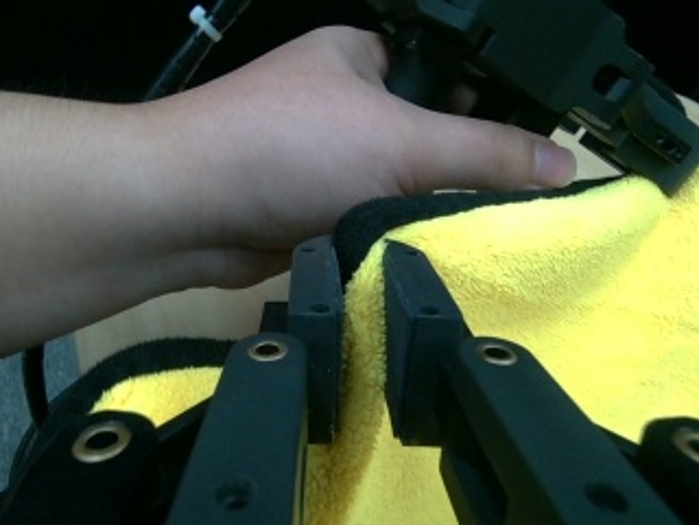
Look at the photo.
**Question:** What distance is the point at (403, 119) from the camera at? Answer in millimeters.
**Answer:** 136mm

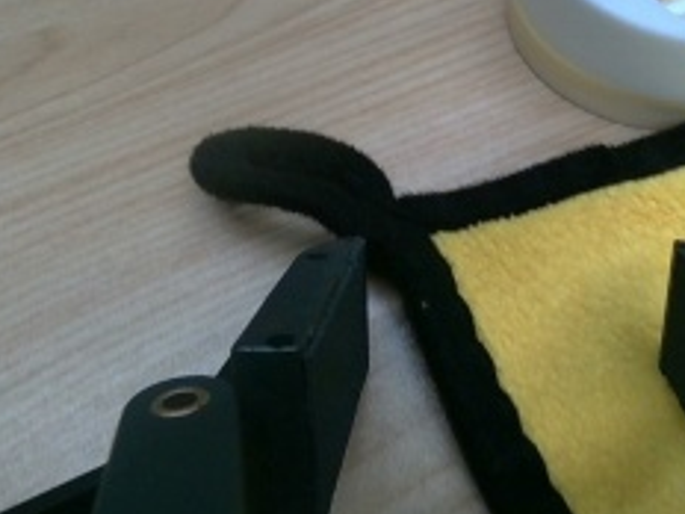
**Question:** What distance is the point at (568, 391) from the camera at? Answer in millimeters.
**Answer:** 103mm

